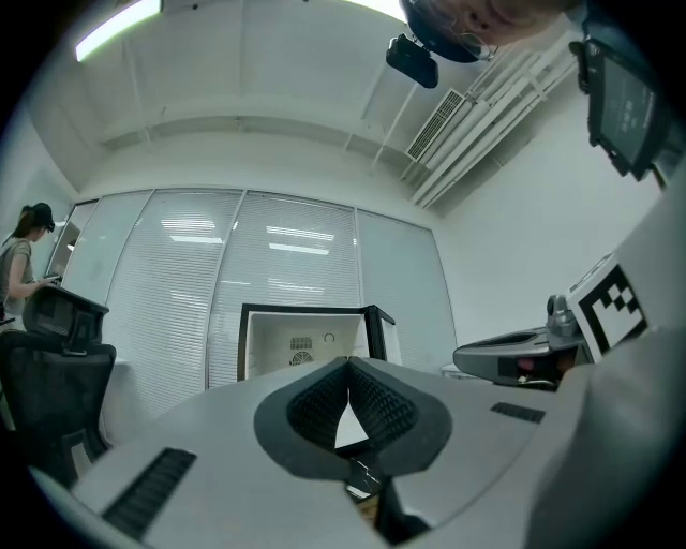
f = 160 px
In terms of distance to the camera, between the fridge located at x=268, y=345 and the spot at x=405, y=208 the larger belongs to the spot at x=405, y=208.
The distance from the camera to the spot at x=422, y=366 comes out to 1.22 m.
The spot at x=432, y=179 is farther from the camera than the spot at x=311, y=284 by 0.43 m.
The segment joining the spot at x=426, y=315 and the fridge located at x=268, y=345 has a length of 1.37 m.
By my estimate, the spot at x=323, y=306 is 1.15 m from the camera.
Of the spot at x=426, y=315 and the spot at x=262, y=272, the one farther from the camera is the spot at x=426, y=315.
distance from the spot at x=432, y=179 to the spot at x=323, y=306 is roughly 1.86 m
